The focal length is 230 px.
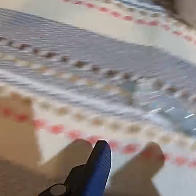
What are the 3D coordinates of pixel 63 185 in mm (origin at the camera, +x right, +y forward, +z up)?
(-15, 86, -35)

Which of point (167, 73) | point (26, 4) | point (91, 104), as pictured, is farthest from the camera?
point (26, 4)

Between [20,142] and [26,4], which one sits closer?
[20,142]

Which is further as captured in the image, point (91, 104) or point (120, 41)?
point (120, 41)

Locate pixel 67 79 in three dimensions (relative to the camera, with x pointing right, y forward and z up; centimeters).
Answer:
(-2.3, 17.1, 1.3)

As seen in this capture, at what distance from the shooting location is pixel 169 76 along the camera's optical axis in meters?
0.183

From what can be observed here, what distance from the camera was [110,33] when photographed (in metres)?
0.198

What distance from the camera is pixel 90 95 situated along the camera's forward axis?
0.549 ft

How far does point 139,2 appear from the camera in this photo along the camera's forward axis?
225mm

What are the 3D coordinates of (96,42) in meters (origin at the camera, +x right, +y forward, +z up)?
(-0.003, 0.191, 0.046)

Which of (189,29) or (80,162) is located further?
(189,29)

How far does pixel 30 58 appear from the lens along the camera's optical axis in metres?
0.177

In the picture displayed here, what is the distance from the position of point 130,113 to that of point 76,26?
9.3 cm

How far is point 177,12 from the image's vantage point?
22.4 centimetres

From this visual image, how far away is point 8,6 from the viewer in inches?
7.95

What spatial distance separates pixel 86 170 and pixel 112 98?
74mm

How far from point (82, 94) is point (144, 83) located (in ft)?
0.163

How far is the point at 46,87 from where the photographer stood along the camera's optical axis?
0.166 meters

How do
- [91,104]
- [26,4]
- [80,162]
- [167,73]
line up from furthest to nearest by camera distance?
[26,4] → [167,73] → [91,104] → [80,162]

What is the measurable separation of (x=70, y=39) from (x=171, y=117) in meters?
0.105

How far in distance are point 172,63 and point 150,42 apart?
2.8 cm

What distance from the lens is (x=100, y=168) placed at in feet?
0.358

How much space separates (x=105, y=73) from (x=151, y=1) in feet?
0.360
